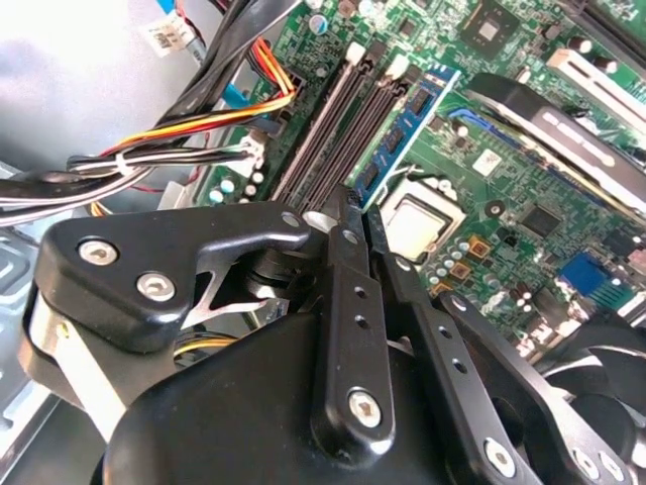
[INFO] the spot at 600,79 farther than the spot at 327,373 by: 12.3cm.
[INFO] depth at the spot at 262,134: 21.1cm.
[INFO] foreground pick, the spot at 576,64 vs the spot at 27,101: The spot at 576,64.
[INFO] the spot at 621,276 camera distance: 23.4cm.
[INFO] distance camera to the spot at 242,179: 23.3cm.
